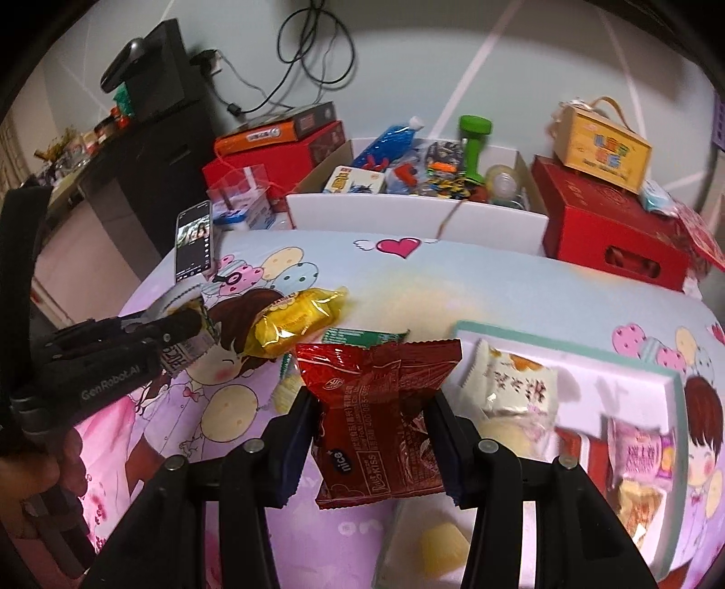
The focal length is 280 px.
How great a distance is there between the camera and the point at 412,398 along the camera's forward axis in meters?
0.10

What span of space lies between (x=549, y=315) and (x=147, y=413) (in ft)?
1.58

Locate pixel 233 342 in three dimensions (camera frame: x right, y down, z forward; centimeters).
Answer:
(-15.2, 2.6, 28.9)

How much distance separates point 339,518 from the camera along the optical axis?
17.6 cm

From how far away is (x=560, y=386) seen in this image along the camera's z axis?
211 mm

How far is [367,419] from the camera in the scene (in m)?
0.10

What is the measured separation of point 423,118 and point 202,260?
0.55m

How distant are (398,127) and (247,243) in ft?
1.27

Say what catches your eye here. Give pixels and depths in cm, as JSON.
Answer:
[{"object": "red packet", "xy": [379, 408], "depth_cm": 10.0}]

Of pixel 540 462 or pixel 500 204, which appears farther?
pixel 500 204

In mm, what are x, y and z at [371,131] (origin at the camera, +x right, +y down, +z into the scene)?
(11, -459, 569)

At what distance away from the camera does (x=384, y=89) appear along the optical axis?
1.541 ft

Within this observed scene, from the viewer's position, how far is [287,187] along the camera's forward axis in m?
0.53

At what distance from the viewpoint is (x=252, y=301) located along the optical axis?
1.073 ft

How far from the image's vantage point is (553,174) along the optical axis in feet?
1.26

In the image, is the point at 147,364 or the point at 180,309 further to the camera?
the point at 180,309

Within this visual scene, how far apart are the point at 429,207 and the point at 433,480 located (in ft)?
1.14

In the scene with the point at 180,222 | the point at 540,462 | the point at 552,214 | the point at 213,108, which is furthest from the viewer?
the point at 213,108
